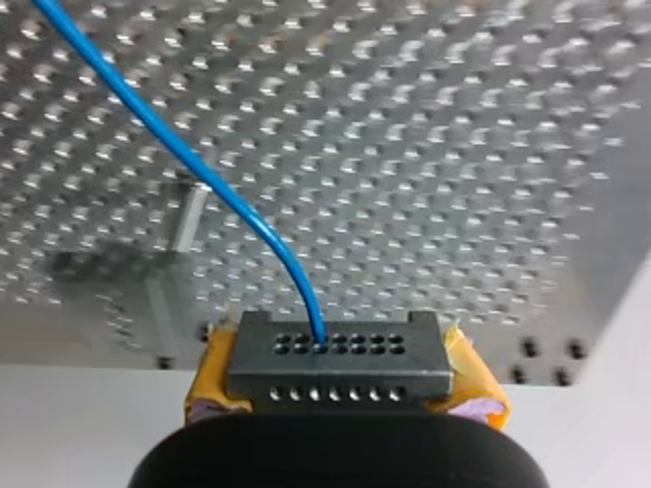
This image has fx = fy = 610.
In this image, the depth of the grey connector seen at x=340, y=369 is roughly 10.6cm.
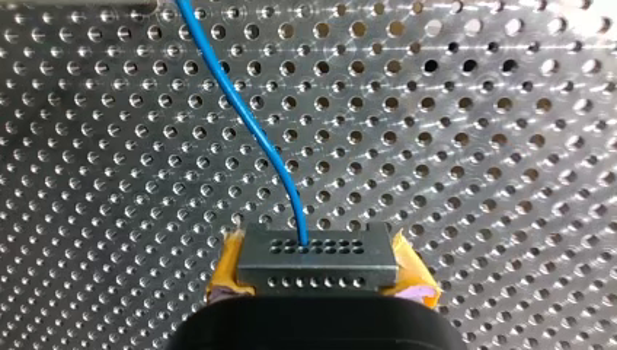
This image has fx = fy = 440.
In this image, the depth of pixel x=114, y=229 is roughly 32.4cm.
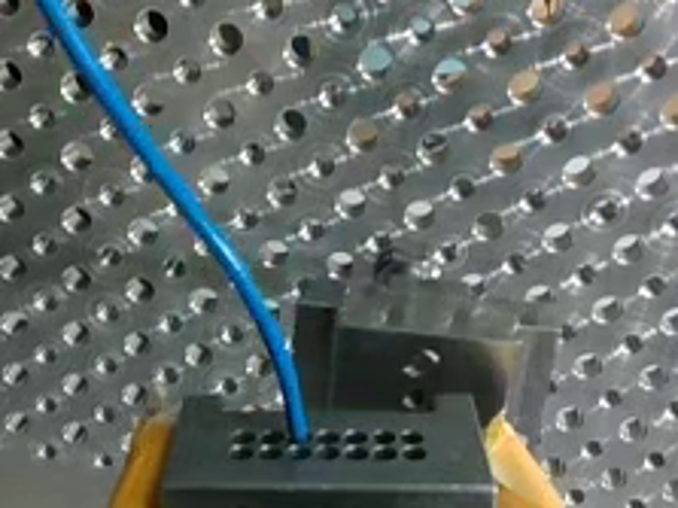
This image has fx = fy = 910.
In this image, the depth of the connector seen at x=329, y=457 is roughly 11.1cm.
